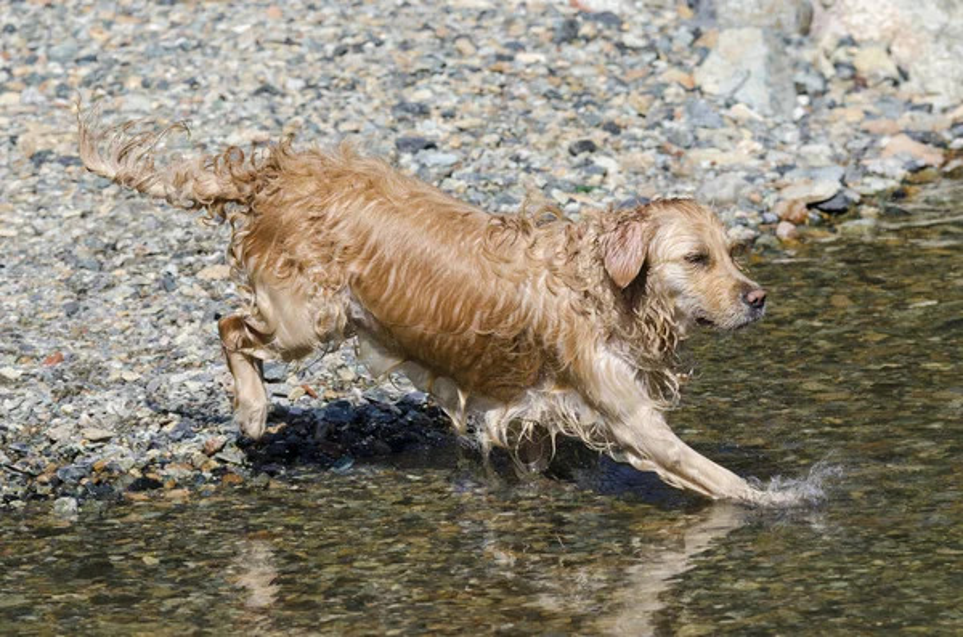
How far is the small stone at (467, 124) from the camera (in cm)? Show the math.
Edges: (454, 124), (484, 123)
True size ≈ 23.0 cm
Size in the image = sqrt((484 - 454)^2 + (124 - 123)^2) = 30 px
Focal length ≈ 1670 px
Distance = focal length * true size / size in the image = 1670 * 23.0 / 30 = 1280.3 cm
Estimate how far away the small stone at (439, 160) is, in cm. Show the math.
Edges: (419, 158), (459, 160)
True size ≈ 28.9 cm
Size in the image = sqrt((459 - 419)^2 + (160 - 158)^2) = 40 px
Distance = focal length * true size / size in the image = 1670 * 28.9 / 40 = 1206.6 cm
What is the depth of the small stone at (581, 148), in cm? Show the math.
Edges: (568, 150), (596, 145)
True size ≈ 21.7 cm
Size in the image = sqrt((596 - 568)^2 + (150 - 145)^2) = 28 px
Distance = focal length * true size / size in the image = 1670 * 21.7 / 28 = 1294.2 cm
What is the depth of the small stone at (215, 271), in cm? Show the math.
Edges: (196, 274), (229, 271)
True size ≈ 20.6 cm
Size in the image = sqrt((229 - 196)^2 + (274 - 271)^2) = 33 px
Distance = focal length * true size / size in the image = 1670 * 20.6 / 33 = 1042.5 cm
